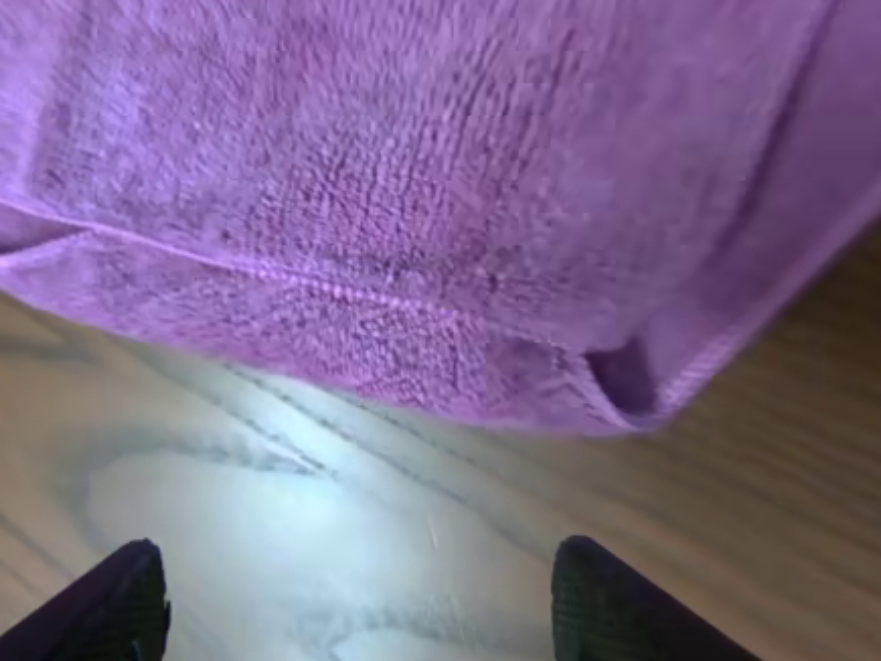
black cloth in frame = Nope
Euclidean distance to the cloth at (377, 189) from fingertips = 100 millimetres
